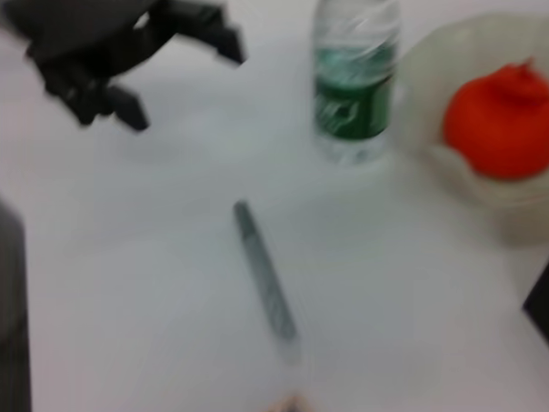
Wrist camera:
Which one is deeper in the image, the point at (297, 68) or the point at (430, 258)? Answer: point at (297, 68)
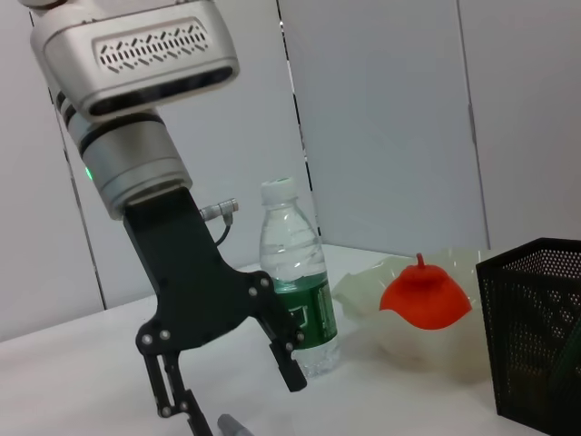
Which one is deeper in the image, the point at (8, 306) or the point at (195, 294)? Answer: point at (8, 306)
